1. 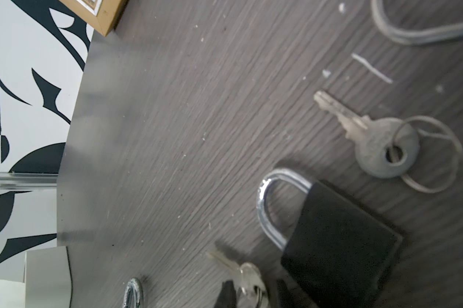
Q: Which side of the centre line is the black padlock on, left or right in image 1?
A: right
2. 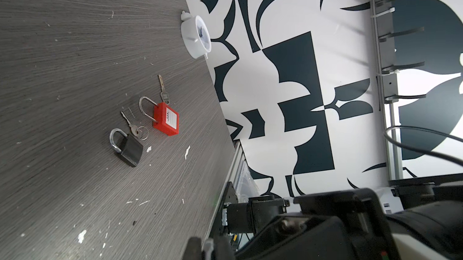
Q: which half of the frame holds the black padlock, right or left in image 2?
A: left
